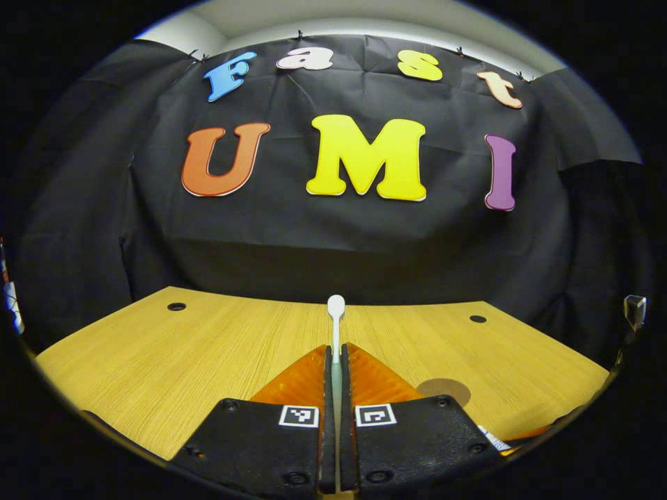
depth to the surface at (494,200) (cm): 57
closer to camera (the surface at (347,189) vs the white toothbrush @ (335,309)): white toothbrush @ (335,309)
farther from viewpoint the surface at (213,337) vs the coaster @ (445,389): surface at (213,337)
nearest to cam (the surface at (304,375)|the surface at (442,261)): surface at (304,375)
